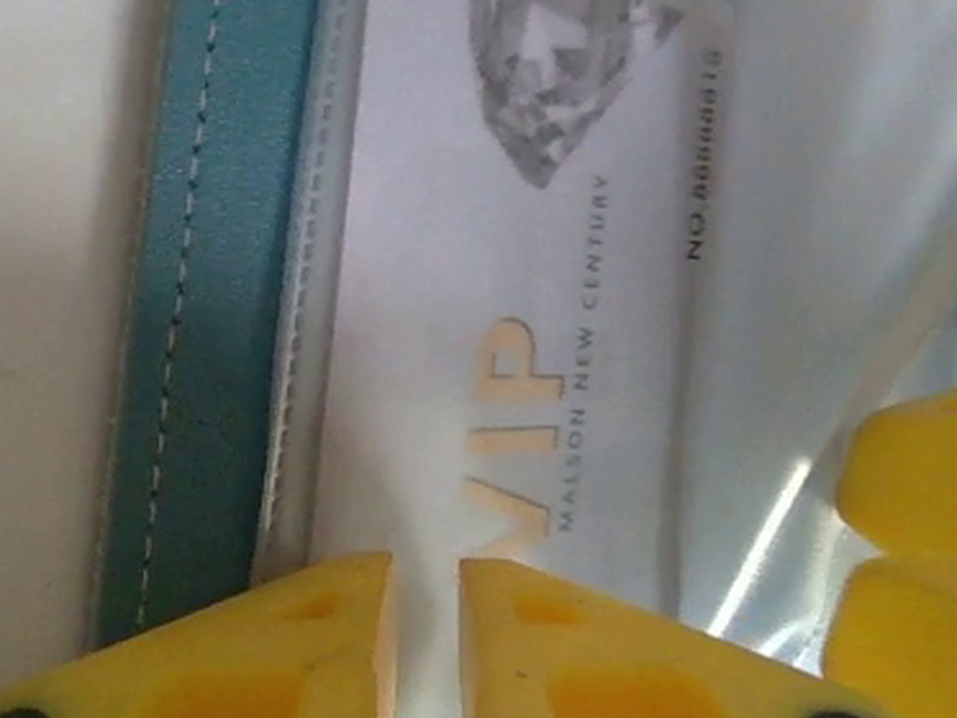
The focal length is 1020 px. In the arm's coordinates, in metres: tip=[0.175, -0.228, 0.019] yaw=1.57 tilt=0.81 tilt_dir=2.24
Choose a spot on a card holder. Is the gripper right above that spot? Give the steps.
Card holder: at (196, 260)
Where the gripper would land: (350, 574)
Gap right in the picture ≈ -0.020 m
Gap up in the picture ≈ 0.032 m
Picture right, in the arm's axes = (cos(yaw), sin(yaw)) = (cos(1.57), sin(1.57)) = (0.001, 1.000)
Picture up, in the arm's axes = (-sin(yaw), cos(yaw)) = (-1.000, 0.001)
Move = gap right · picture right + gap up · picture up = -0.020 · (0.001, 1.000) + 0.032 · (-1.000, 0.001) = (-0.032, -0.020) m
Target = tip + move = (0.175, -0.228) + (-0.032, -0.020) = (0.143, -0.248) m
Distance to move = √((-0.032)² + (-0.020)²) = 0.038 m
Lined up (within 0.02 m)? 0.038 ≥ 0.02, so no
